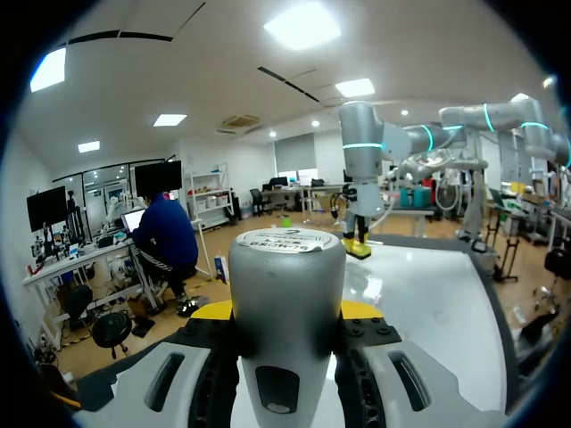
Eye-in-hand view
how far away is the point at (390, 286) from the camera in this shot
418 mm
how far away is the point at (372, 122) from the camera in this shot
368 mm
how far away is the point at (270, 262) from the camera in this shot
67 mm
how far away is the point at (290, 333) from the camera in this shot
67 mm
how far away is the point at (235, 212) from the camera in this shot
5233 mm
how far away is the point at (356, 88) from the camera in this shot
2547 mm
